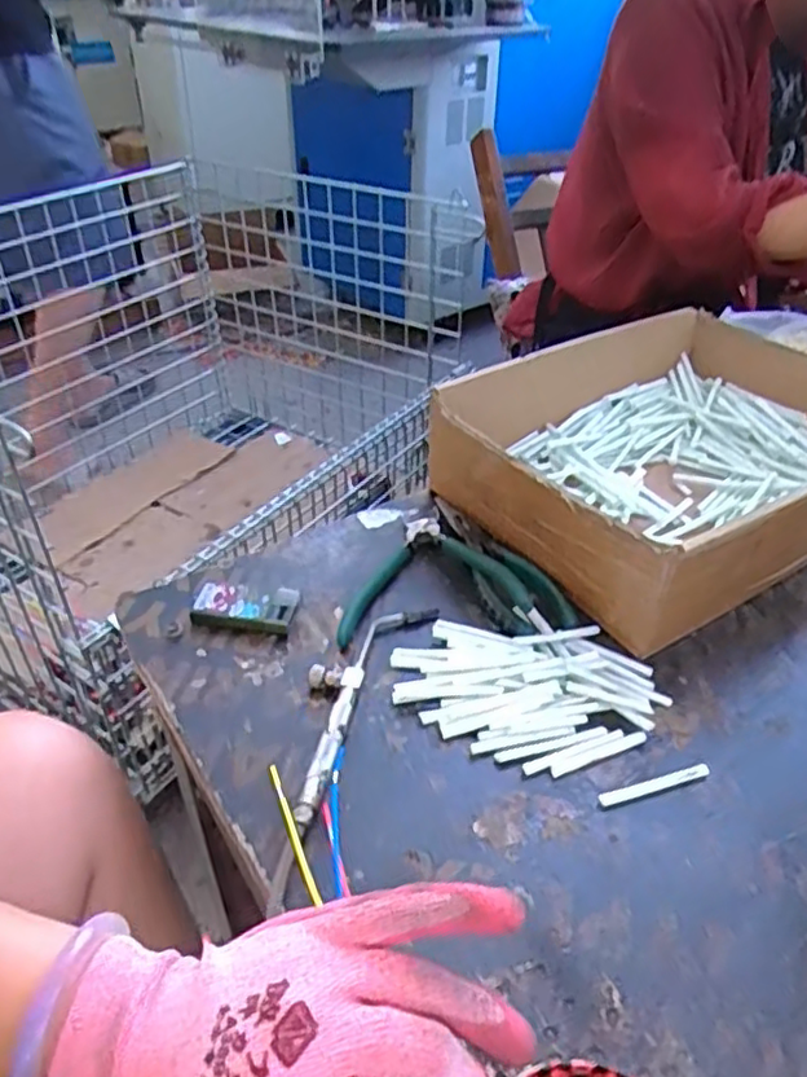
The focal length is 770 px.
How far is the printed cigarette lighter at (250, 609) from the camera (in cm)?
51.7
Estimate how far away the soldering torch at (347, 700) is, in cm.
46.2
